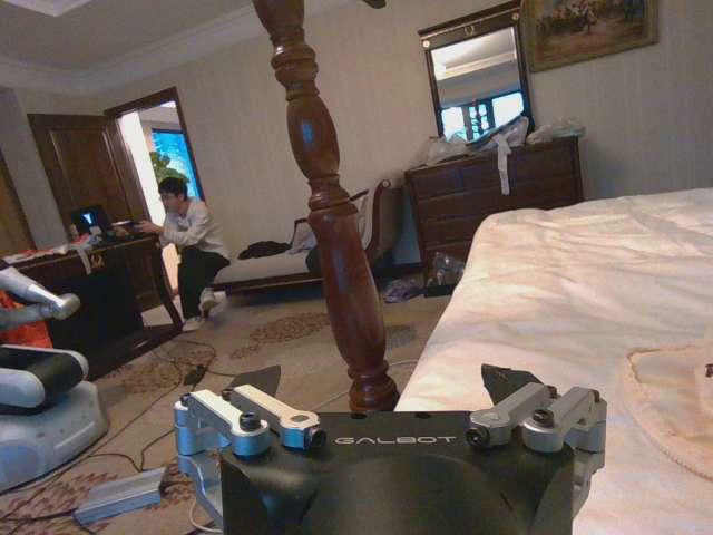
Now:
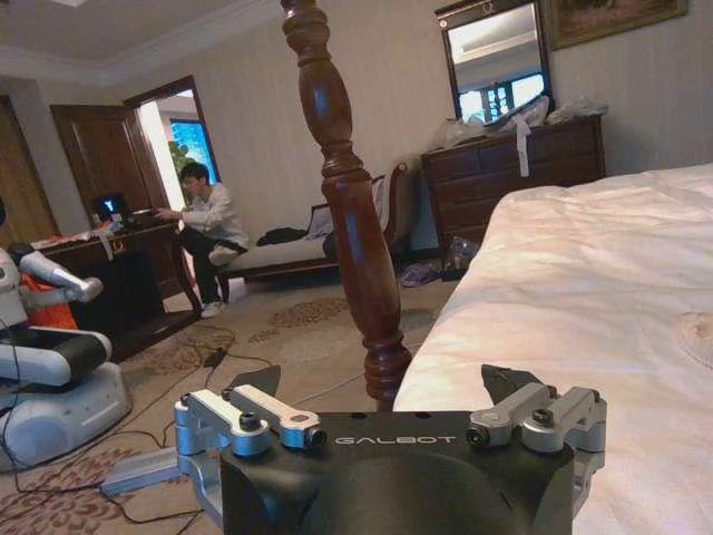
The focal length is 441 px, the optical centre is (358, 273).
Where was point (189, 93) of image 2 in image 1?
[172, 104]
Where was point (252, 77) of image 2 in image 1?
[236, 90]
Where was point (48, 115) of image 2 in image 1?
[25, 124]
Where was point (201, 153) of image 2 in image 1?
[183, 163]
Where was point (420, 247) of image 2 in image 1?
[403, 262]
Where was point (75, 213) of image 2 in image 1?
[52, 226]
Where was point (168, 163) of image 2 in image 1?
[149, 173]
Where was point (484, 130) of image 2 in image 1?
[465, 149]
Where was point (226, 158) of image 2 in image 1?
[208, 169]
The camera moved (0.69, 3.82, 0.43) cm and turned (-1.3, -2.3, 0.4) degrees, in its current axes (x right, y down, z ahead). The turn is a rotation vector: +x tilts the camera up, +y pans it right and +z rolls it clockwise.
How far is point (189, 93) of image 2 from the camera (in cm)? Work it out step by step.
Same point in image 1: (172, 104)
Lens distortion: small
With the camera's turn undone = (172, 104) rotated by (1.3, 2.3, -0.4) degrees = (190, 96)
Parallax in y = 96 - 93 = 3 px, too small to triangulate
Depth ≈ 433.3 cm
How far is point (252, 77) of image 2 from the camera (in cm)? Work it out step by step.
Same point in image 1: (236, 90)
Lens distortion: small
With the camera's turn undone = (236, 90) rotated by (1.3, 2.3, -0.4) degrees = (252, 81)
Parallax in y = 81 - 77 = 4 px, too small to triangulate
Depth ≈ 397.9 cm
